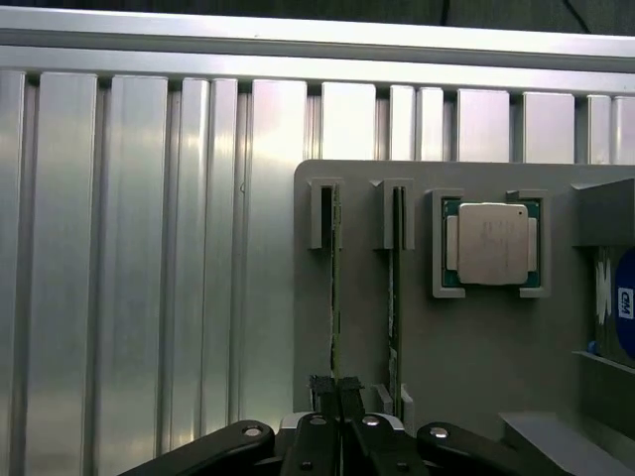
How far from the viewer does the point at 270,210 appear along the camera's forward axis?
0.723 feet

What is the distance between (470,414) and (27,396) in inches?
9.68

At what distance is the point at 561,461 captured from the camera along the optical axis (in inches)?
6.81

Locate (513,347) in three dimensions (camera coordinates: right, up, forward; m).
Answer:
(0.110, -0.058, 0.216)

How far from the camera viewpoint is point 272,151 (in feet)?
0.730

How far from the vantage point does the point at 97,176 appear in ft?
0.718

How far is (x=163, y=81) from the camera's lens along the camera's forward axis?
0.222 m

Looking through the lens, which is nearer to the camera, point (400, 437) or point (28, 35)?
point (400, 437)

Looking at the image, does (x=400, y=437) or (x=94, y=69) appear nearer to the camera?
(x=400, y=437)

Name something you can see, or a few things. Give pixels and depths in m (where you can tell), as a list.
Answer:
- holder [466, 347]: 0.214 m
- desk [149, 248]: 0.219 m
- ram [334, 283]

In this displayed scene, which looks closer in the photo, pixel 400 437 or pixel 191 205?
pixel 400 437

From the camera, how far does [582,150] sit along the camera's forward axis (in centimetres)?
23.3

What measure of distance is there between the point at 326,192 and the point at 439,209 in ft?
0.198

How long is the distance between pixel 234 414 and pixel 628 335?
0.686ft

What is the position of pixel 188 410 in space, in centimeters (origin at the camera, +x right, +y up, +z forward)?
(-7.2, -9.4, 21.7)

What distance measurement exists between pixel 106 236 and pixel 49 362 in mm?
76

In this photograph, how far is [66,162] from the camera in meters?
0.217

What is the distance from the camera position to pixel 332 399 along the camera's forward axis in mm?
131
